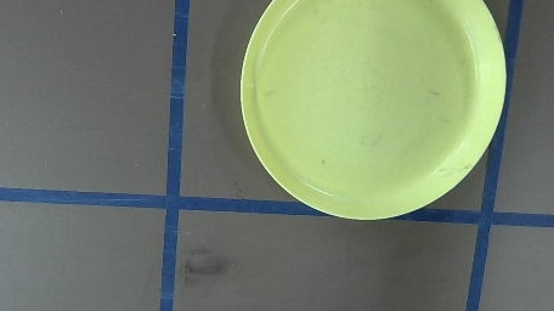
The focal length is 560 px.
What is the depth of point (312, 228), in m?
0.422
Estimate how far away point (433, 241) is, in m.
0.427
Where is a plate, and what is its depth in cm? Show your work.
Pixel: (374, 82)
Edge pixels: (241, 83), (506, 83)
Apparent size = 506 - 241 = 265 px
Real size ≈ 18.6 cm
Depth = focal length × real size / apparent size = 560 × 18.6 / 265 = 39.3 cm
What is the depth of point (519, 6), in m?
0.397
